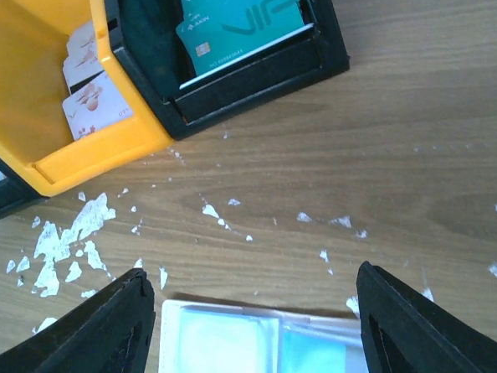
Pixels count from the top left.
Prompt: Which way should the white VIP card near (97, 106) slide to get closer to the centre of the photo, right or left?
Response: right

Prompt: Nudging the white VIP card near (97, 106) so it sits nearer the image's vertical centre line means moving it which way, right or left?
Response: right

